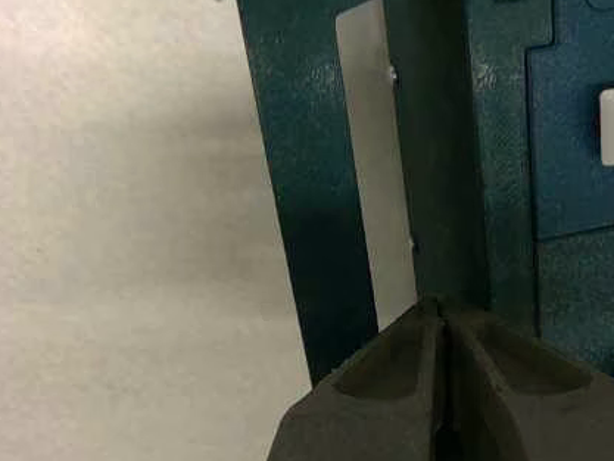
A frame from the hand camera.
### camera-to-spot at pixel (x=177, y=52) minus camera-to-spot at pixel (x=570, y=314)? Use cm.
5.8

### distance from camera to the dark handle at (x=315, y=224)? Use cm.
11.7

### does the camera sit more than 34 centimeters from the spot at pixel (x=105, y=280)
no

### The spot at pixel (x=12, y=426) closer than the spot at pixel (x=59, y=62)?
no

